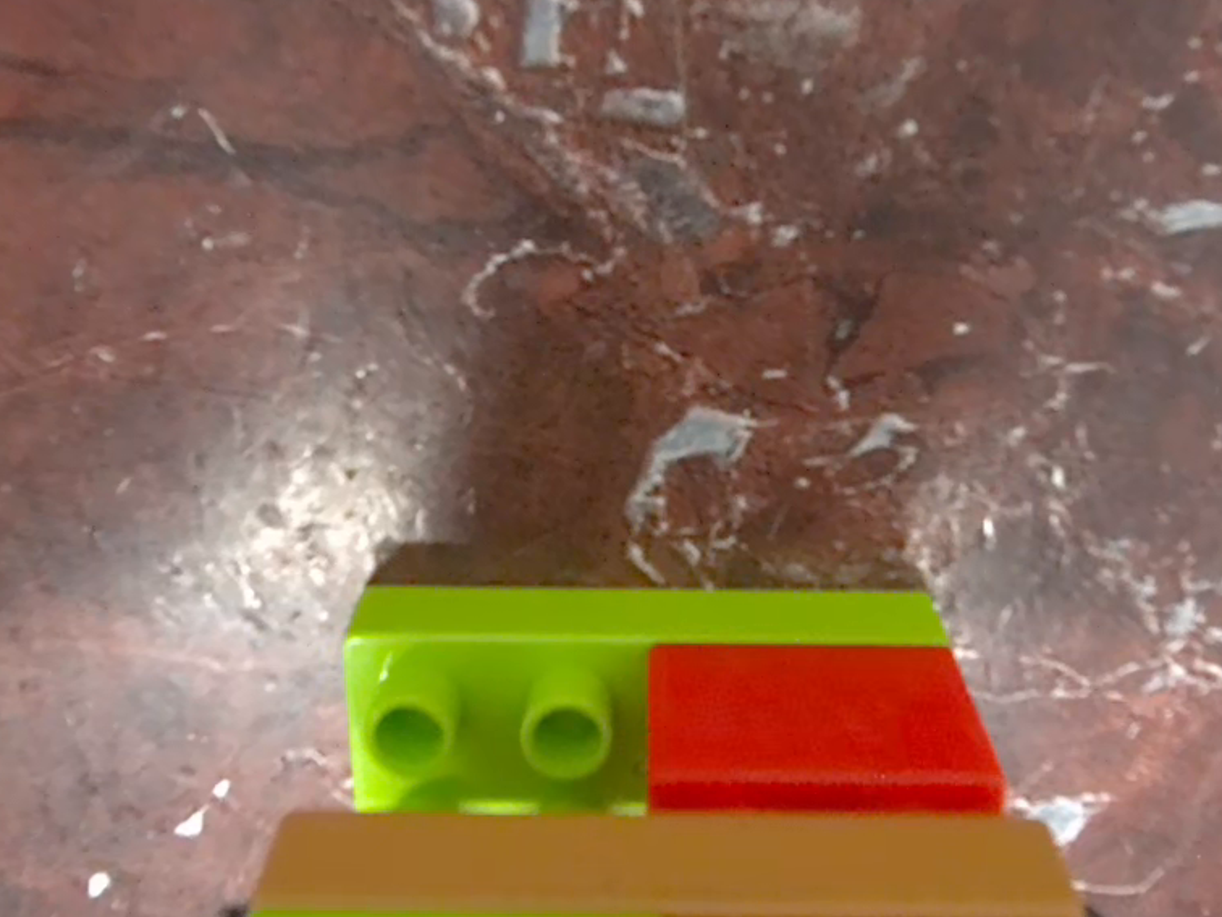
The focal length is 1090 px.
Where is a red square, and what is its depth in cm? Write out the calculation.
Pixel: (779, 728)
Endpoints: (648, 728), (984, 730)
Size in the image = √((984 − 648)² + (730 − 728)²) = 336 px
True size ≈ 3.2 cm
Distance = focal length × true size / size in the image = 1090 × 3.2 / 336 = 10.4 cm
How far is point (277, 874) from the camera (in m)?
0.085
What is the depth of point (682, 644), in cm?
11.3
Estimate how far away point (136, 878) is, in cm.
13.5
